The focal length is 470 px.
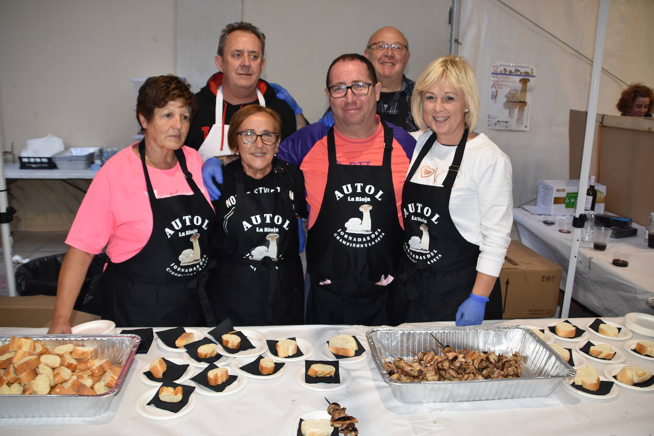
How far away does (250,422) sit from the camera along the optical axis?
132cm

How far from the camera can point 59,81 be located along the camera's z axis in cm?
570

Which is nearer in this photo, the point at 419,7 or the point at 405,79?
the point at 405,79

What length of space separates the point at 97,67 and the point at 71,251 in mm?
4674

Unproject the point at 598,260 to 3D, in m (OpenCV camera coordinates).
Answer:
(1.65, 0.26, 2.88)

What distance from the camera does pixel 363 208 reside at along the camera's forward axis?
86.1 inches

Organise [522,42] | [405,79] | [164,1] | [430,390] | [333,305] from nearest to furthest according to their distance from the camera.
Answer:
1. [430,390]
2. [333,305]
3. [405,79]
4. [522,42]
5. [164,1]

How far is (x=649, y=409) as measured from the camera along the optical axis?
1420 mm

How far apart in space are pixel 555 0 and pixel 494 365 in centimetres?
378

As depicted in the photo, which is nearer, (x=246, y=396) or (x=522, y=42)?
(x=246, y=396)

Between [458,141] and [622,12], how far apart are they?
142 inches

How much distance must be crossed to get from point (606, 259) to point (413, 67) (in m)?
3.68

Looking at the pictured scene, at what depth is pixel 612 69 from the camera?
182 inches

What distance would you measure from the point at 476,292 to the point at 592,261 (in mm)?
1415

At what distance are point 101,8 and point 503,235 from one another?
5587 mm

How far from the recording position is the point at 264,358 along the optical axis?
1.60m

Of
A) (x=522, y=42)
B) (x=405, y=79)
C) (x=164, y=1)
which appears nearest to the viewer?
(x=405, y=79)

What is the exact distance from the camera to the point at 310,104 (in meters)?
5.93

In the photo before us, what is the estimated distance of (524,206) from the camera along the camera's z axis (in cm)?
422

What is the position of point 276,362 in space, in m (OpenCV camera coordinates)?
(-0.17, 0.49, 1.61)

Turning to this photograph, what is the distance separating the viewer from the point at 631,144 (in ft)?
11.7

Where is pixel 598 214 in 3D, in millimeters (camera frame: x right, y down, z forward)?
(2075, -26, 3618)

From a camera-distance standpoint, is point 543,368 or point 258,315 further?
point 258,315
